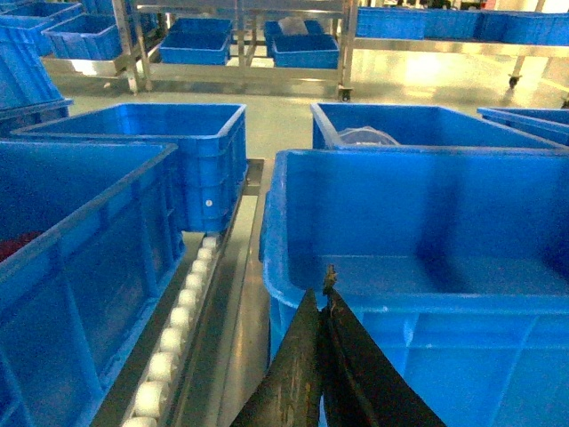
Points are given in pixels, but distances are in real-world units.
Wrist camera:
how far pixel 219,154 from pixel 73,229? 313 mm
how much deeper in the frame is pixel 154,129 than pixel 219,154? 376 mm
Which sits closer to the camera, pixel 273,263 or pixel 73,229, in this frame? pixel 273,263
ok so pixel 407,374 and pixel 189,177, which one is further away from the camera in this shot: pixel 189,177
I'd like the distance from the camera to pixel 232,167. 672 mm
